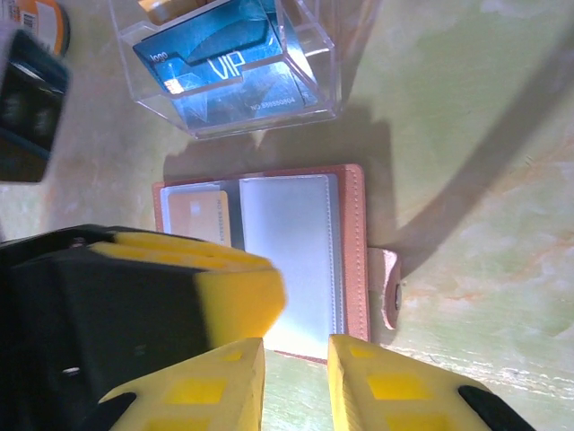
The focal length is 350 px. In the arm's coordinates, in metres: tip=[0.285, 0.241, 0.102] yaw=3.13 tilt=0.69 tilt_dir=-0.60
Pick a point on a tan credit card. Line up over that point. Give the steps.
Tan credit card: pixel (199, 218)
Going straight down, the gripper lands at: (400, 278)
Error right in the picture ≈ -0.121 m
Error up in the picture ≈ 0.027 m
Picture right, in the arm's axes = (cos(yaw), sin(yaw)) = (cos(3.13), sin(3.13)) = (-1.000, 0.012)
Picture up, in the arm's axes = (-sin(yaw), cos(yaw)) = (-0.012, -1.000)
Move = error right * picture right + error up * picture up = -0.121 * (-1.000, 0.012) + 0.027 * (-0.012, -1.000) = (0.121, -0.028) m
New position = tip + move = (0.285, 0.241) + (0.121, -0.028) = (0.406, 0.213) m
Length of the move = sqrt(0.121^2 + (-0.028)^2) = 0.124 m
Lined up to begin with (within 0.02 m)? 0.124 >= 0.02, so no
